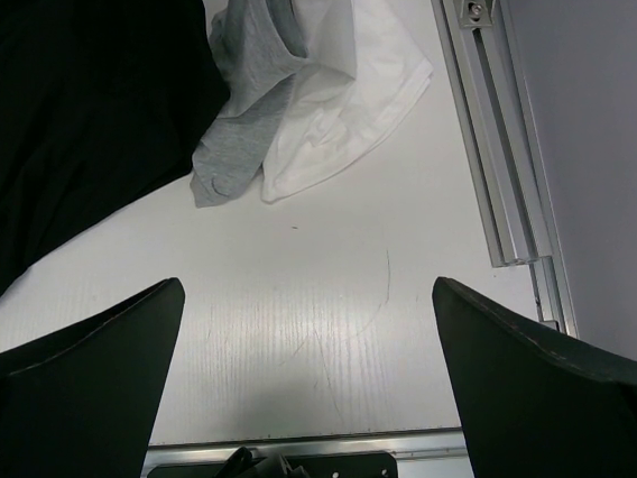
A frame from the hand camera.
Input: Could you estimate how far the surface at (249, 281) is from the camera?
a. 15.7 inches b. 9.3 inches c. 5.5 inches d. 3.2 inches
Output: a
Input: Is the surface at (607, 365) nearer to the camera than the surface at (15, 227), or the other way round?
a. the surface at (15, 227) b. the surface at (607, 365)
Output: b
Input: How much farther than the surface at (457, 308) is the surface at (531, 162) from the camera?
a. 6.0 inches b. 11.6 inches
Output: b
